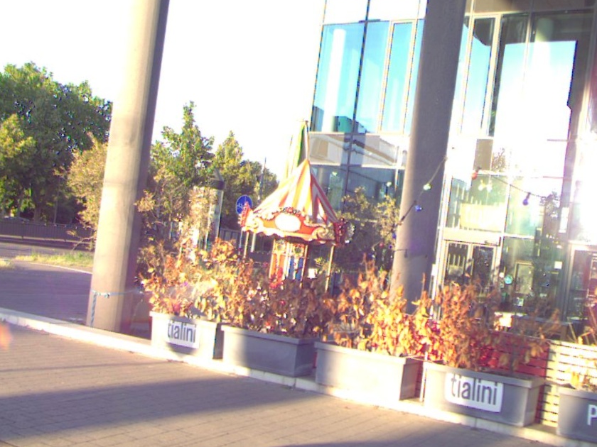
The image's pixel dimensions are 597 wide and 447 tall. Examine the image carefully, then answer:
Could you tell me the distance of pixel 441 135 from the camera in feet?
33.9

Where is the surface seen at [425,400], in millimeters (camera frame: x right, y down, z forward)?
(1423, 1911, 7698)

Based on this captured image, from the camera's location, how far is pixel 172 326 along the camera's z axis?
833 cm

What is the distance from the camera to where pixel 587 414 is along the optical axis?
225 inches

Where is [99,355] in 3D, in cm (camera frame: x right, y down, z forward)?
(-230, 148, 817)

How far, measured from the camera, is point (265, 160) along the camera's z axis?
58.6 meters

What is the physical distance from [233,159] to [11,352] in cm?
4665

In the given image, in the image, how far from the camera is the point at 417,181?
33.9 feet

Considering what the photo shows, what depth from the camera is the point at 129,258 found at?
10.1 m

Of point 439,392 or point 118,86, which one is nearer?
point 439,392

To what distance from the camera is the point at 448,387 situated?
644 centimetres

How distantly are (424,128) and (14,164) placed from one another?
4831 cm

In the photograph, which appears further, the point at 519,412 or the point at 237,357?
the point at 237,357

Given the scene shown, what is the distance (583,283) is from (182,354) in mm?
11239

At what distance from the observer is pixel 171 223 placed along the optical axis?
1069cm

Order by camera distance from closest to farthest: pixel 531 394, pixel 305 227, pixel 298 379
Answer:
pixel 531 394 → pixel 298 379 → pixel 305 227

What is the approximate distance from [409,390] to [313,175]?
4487 mm

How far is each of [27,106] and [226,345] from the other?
230 feet

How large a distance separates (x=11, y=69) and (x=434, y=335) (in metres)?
72.3

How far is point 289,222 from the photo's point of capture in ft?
32.2

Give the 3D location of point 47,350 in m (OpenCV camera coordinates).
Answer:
(-2.85, 1.40, 8.01)

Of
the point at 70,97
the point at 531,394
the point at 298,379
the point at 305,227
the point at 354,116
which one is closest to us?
the point at 531,394

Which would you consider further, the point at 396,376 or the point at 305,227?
the point at 305,227
